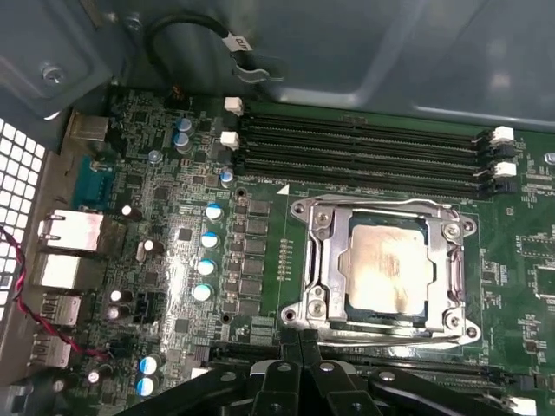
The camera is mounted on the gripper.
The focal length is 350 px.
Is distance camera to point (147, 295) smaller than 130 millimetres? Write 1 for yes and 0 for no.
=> 0
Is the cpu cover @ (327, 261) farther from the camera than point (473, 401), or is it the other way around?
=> the cpu cover @ (327, 261)
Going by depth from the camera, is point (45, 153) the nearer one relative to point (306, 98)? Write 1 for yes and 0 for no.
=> 1
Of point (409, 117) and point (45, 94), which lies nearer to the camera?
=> point (45, 94)
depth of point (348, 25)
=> about 145 millimetres
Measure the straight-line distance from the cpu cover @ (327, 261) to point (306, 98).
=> about 95 millimetres
